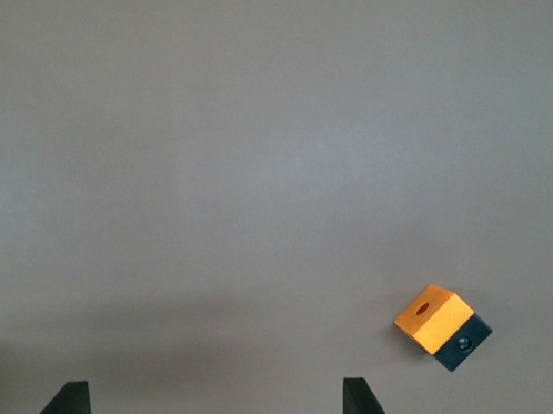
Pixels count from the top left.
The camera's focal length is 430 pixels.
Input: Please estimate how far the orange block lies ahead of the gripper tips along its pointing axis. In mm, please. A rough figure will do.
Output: About 328 millimeters
